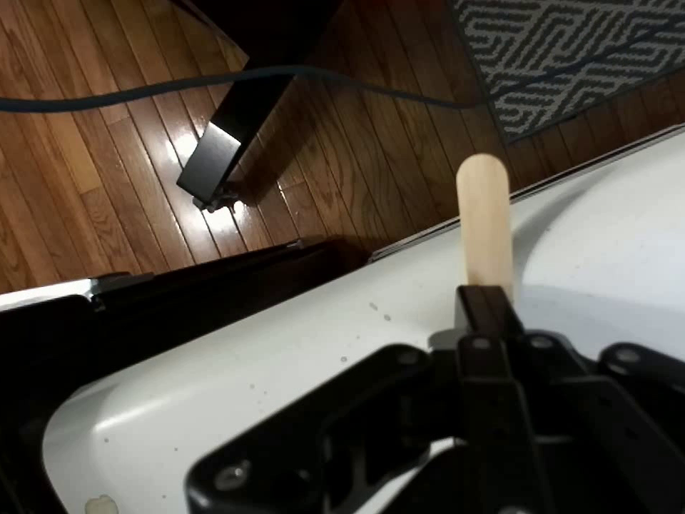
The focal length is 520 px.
Q1. Guess how far the point at (181, 163) is from the lens.
Options: 11.6 centimetres | 120.9 centimetres | 55.3 centimetres | 25.3 centimetres
A1. 120.9 centimetres

Q2. what is distance of the point at (651, 22) to the camera
Options: 59.6 centimetres | 99.9 centimetres
A2. 99.9 centimetres

Q3. Need depth of the point at (131, 79) from the camera.
Options: 122.6 centimetres | 67.7 centimetres
A3. 122.6 centimetres

